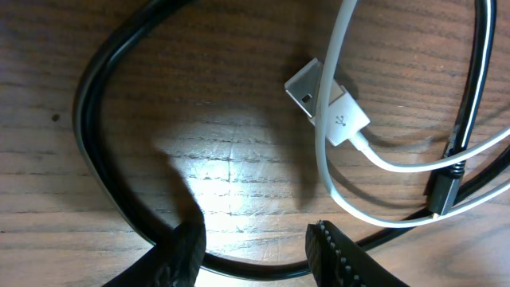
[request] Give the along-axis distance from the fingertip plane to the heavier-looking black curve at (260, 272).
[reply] Estimated 1.0 cm.
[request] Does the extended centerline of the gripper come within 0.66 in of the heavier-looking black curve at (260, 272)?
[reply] No.
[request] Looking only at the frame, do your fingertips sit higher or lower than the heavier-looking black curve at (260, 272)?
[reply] The fingertips are higher in the frame.
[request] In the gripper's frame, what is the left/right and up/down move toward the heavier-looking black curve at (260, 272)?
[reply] The gripper should go 0.3 cm to the right and 3.4 cm down.
